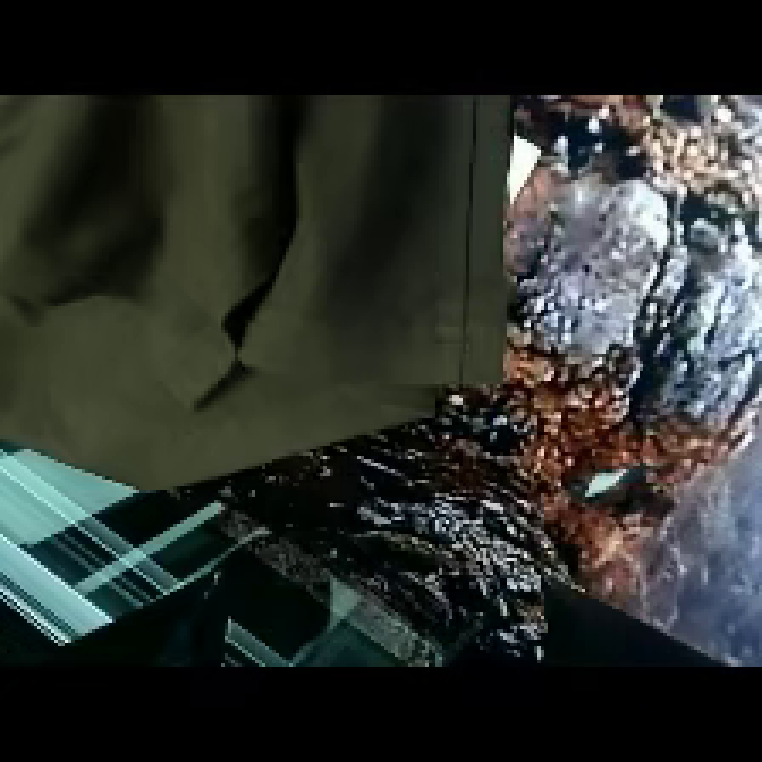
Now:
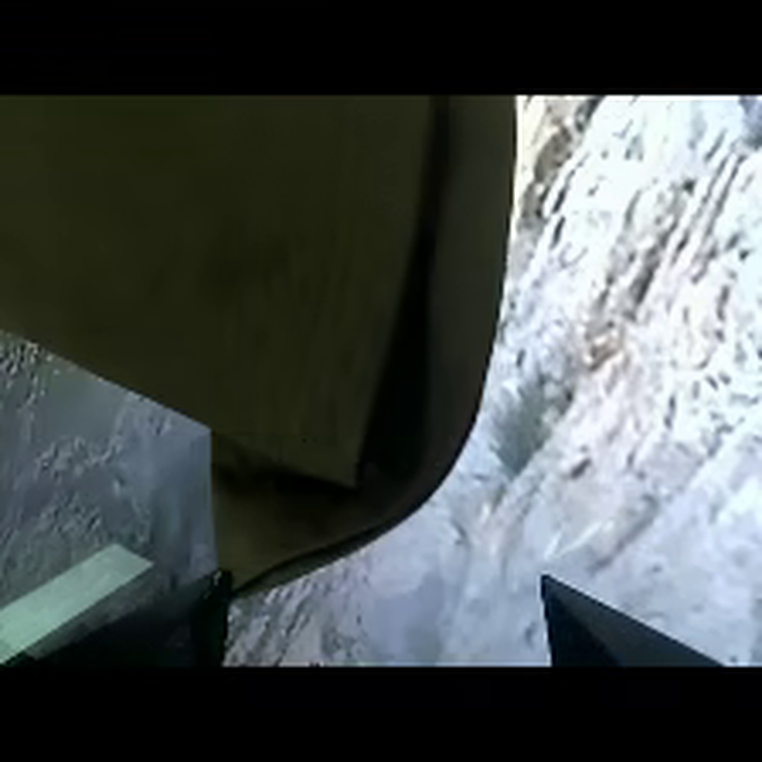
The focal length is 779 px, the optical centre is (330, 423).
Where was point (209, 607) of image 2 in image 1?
on the gripper
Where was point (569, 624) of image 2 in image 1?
on the gripper
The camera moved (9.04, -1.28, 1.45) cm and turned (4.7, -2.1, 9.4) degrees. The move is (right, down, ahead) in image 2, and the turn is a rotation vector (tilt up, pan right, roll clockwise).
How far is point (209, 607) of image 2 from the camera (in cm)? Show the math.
Same point in image 1: it moves with the camera, so can't triangulate
Depth by eye ≈ 17.6 cm
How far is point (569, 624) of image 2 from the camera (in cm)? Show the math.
Same point in image 1: it moves with the camera, so can't triangulate
Depth by eye ≈ 16.8 cm
